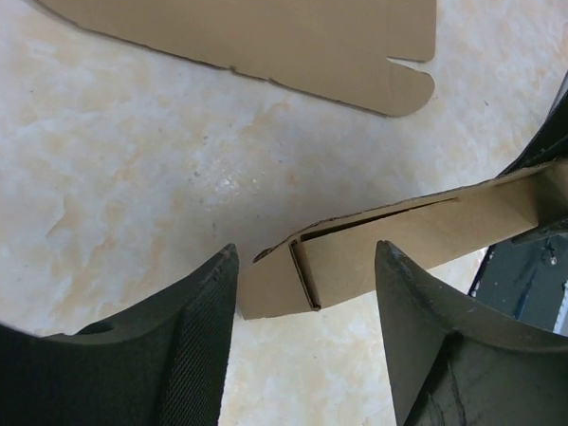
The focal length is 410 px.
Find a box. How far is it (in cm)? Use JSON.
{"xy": [312, 273], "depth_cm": 17.8}
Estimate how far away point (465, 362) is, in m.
0.060
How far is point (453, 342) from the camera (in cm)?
6.8
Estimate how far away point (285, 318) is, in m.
0.306
